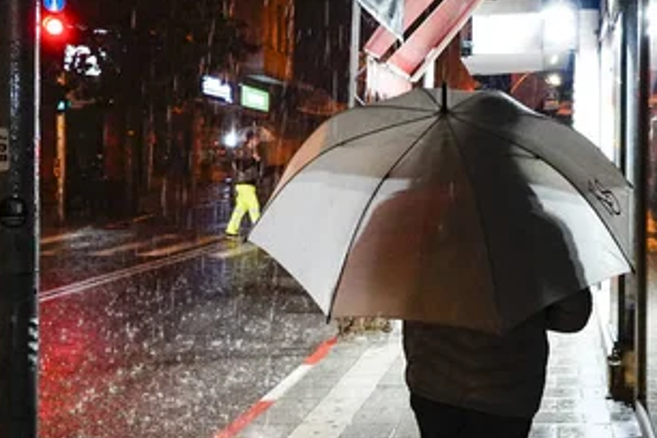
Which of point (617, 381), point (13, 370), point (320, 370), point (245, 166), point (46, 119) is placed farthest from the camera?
point (46, 119)

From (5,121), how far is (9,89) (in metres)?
0.10

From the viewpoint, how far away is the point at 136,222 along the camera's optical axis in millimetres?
33225

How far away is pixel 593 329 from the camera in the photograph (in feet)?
45.1

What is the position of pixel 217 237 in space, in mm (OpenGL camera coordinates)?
(-2617, -434, -27926)

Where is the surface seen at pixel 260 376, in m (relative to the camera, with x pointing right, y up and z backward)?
(-0.62, -1.44, -10.72)

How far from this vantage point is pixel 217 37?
38127 millimetres

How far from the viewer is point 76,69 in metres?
35.5

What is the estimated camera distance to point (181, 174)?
2083 inches

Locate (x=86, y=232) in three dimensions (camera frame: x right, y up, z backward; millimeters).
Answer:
(-5892, -341, -28711)

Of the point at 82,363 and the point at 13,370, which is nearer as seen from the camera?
the point at 13,370

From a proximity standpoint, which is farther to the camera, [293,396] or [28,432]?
[293,396]

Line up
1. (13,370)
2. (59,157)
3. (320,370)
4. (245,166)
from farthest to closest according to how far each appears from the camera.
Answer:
(59,157)
(245,166)
(320,370)
(13,370)

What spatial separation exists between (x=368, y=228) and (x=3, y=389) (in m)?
1.22

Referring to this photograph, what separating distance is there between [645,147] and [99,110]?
37315mm

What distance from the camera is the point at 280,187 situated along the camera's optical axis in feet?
13.1

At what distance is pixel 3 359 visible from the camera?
3486 millimetres

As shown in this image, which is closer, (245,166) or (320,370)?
(320,370)

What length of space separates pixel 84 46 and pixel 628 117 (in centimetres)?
2912

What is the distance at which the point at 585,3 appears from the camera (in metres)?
14.7

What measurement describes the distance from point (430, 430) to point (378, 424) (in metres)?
4.74

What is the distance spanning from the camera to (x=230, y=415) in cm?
908

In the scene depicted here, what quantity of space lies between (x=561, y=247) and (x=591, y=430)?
4.84 metres
